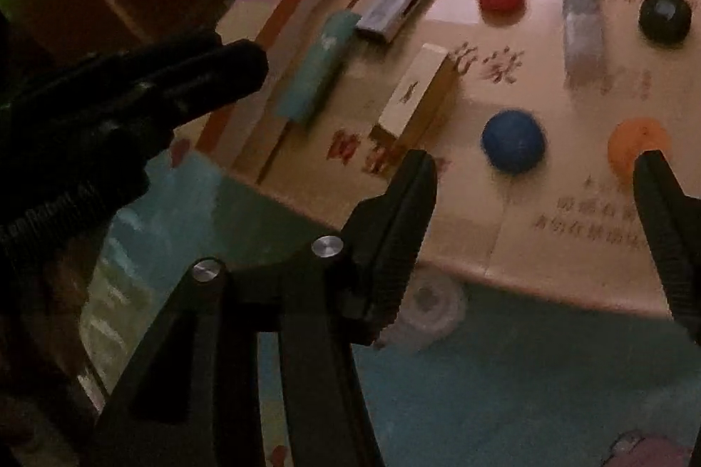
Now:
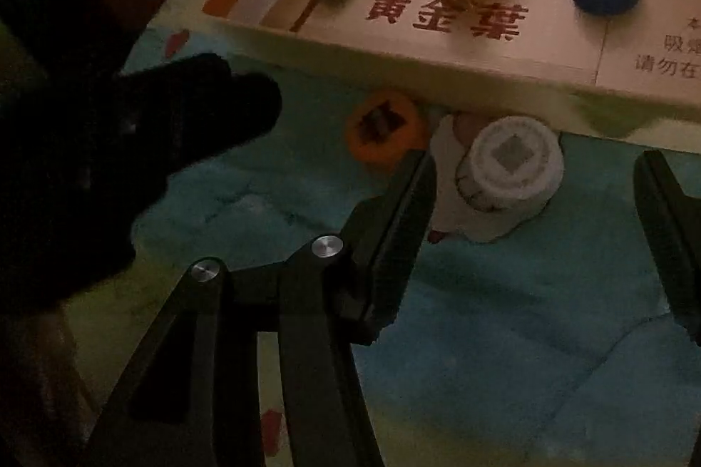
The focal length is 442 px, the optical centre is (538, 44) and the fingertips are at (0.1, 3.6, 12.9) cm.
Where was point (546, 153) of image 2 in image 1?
[448, 302]
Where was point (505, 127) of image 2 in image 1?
[422, 277]
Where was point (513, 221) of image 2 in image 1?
[429, 340]
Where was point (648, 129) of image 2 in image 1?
[529, 288]
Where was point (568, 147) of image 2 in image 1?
[471, 292]
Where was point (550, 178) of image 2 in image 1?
[451, 319]
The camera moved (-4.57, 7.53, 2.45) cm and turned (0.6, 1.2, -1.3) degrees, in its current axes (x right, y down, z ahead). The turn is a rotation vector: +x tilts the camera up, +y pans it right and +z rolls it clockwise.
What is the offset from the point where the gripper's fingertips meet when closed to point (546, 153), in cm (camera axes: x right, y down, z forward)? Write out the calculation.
Same point in image 1: (448, 302)
Lens distortion: too large to triangulate
Depth by eye ≈ 13.4 cm
Right of the camera = (x - centre x) × depth / focal length = (546 - 538) × 13.4 / 442 = 0.2 cm
Down from the camera = (y - centre y) × depth / focal length = (153 - 44) × 13.4 / 442 = 3.3 cm
Offset = (right, down, depth) - fingertips = (0.2, 3.3, 13.4) - (0.1, 3.6, 12.9) = (0.1, -0.3, 0.5) cm
Would closing now pinch that exact spot? maybe
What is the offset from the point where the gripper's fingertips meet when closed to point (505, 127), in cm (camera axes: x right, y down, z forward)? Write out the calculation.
Same point in image 1: (422, 277)
Lens distortion: too large to triangulate
Depth by eye ≈ 14.1 cm
Right of the camera = (x - centre x) × depth / focal length = (505 - 538) × 14.1 / 442 = -1.1 cm
Down from the camera = (y - centre y) × depth / focal length = (127 - 44) × 14.1 / 442 = 2.6 cm
Offset = (right, down, depth) - fingertips = (-1.1, 2.6, 14.1) - (0.1, 3.6, 12.9) = (-1.2, -1.0, 1.2) cm
Would closing now pinch that exact spot? maybe
